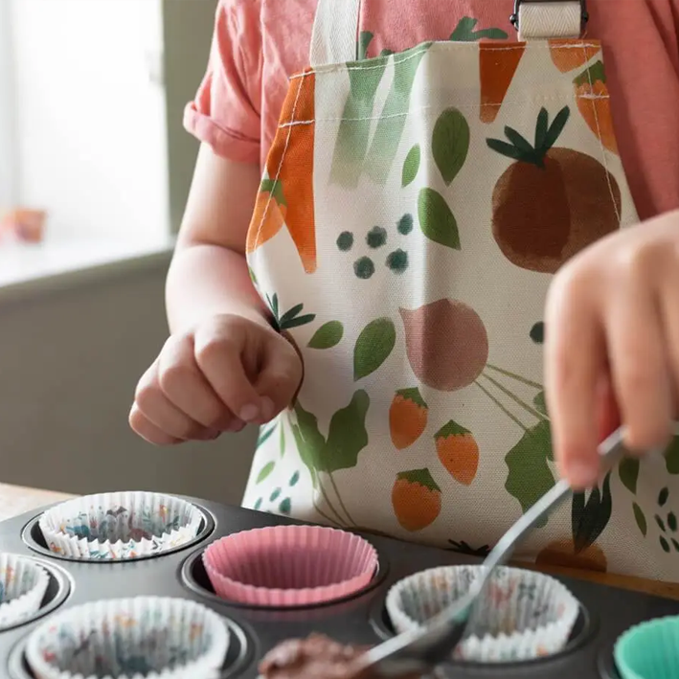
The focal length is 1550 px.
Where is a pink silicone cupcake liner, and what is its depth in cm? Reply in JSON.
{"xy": [289, 566], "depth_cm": 61.0}
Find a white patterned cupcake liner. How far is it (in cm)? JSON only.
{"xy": [129, 641], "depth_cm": 55.4}
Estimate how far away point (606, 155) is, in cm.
64.7
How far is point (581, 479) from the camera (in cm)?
45.5
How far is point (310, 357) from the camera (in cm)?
69.0
